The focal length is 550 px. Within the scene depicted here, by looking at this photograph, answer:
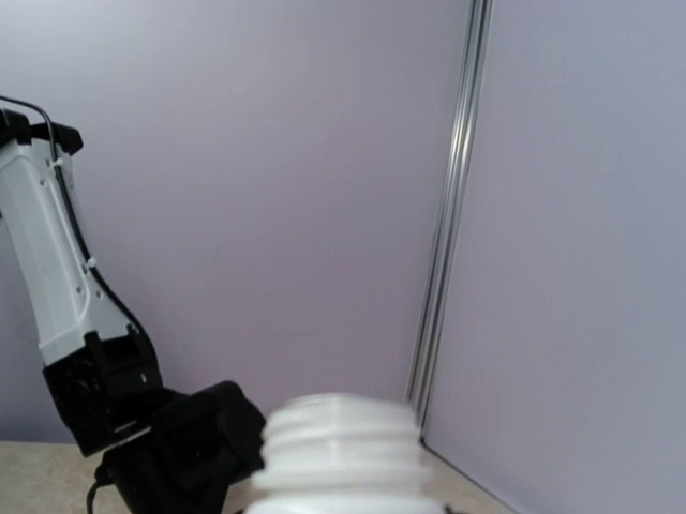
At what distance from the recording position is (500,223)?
899 mm

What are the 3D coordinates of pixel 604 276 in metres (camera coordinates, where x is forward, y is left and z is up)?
(0.701, -0.363, -0.026)

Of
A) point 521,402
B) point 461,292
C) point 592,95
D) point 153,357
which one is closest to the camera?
point 153,357

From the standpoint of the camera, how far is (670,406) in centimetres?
58.5

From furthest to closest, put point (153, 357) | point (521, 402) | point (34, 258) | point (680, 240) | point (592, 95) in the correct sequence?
point (521, 402) > point (592, 95) > point (680, 240) > point (153, 357) > point (34, 258)

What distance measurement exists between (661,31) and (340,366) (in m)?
0.73

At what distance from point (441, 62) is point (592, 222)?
1.406ft

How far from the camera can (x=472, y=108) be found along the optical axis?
985mm

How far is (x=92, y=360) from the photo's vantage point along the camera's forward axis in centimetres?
36.9

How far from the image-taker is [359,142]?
3.001ft

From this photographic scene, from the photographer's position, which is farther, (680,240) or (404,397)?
(404,397)

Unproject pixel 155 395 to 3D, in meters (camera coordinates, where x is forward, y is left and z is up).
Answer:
(0.410, 0.143, -0.109)

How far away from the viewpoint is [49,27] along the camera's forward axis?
0.67 meters

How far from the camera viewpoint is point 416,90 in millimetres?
953

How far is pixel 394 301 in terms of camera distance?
988mm

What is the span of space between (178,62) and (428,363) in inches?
26.80

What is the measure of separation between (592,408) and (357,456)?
2.372ft

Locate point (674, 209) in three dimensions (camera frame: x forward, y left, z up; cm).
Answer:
(61.3, -41.8, 6.0)

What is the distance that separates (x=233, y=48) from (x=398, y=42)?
11.87 inches

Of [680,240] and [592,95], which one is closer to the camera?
[680,240]

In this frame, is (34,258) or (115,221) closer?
(34,258)

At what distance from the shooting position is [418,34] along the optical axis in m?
0.94

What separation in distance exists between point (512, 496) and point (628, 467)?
0.22m
